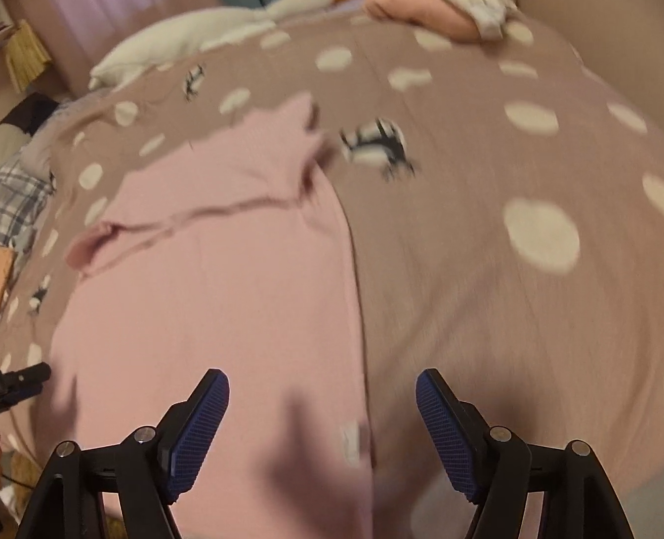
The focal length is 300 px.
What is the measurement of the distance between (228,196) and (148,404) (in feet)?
0.69

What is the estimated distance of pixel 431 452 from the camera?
13.1 cm

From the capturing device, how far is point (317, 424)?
155mm

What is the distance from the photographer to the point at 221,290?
23.3 centimetres

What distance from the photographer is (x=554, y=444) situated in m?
0.11

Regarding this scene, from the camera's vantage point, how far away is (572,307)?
15.1 centimetres

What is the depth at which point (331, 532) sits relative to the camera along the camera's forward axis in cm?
11.6

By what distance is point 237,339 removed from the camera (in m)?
0.20

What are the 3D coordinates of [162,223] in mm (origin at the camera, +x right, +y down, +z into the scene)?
(-194, -56, 310)

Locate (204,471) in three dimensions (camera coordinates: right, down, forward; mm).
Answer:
(-81, 127, 150)

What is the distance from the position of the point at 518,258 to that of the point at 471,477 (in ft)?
0.54

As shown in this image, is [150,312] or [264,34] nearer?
[150,312]

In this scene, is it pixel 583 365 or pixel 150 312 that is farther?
pixel 150 312

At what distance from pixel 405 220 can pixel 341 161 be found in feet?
0.35

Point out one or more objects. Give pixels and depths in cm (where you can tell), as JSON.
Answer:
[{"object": "white goose plush", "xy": [208, 34]}, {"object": "white label", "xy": [349, 442], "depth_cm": 14.4}]

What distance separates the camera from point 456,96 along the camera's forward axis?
32.4 centimetres

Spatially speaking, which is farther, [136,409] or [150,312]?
[150,312]

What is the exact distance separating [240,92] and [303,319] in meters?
0.52
